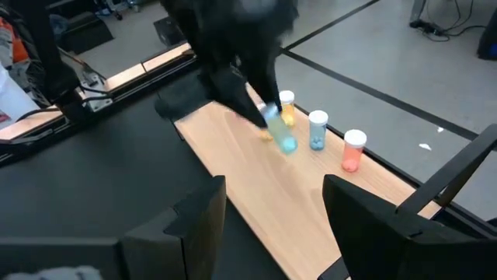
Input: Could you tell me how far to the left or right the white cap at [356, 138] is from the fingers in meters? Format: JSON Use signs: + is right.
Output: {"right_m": 0.125}
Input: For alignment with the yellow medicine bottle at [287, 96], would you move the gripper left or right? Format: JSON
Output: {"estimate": "right"}
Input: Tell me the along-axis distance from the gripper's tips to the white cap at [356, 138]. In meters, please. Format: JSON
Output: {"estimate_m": 0.205}
